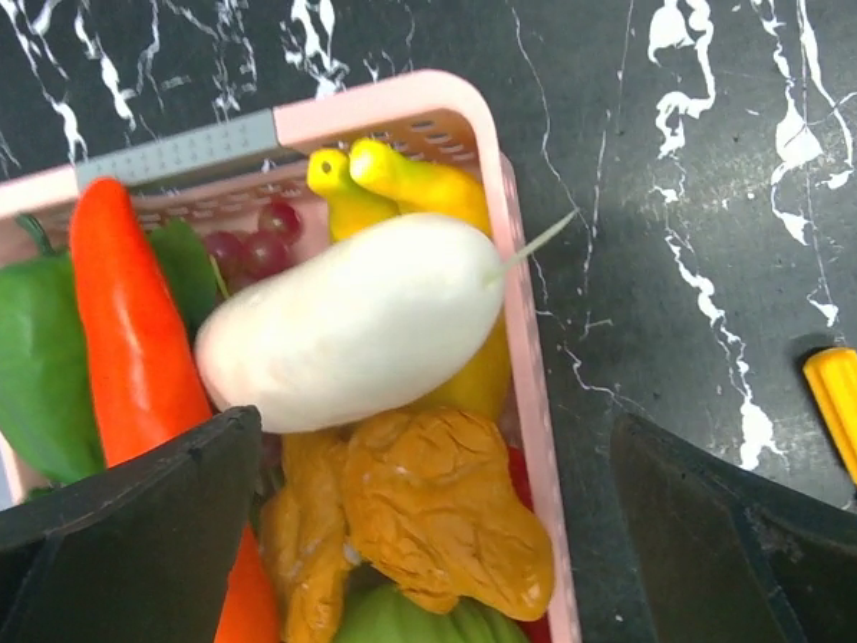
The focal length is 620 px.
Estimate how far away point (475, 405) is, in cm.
20.6
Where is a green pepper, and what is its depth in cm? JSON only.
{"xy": [12, 312], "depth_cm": 18.9}
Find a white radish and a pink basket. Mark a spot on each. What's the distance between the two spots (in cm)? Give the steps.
White radish: pixel (340, 338), depth ≈ 16.6 cm
Pink basket: pixel (421, 111), depth ≈ 17.3 cm
Gap across the image ≈ 6.7 cm
Depth gap = 17.3 - 16.6 = 0.7 cm
Distance = √(gap across the image² + depth gap²) = √(6.7² + 0.7²) = 6.7 cm
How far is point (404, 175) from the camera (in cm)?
17.8
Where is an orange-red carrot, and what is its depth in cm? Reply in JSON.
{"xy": [147, 388], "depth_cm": 18.6}
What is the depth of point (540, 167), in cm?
24.6
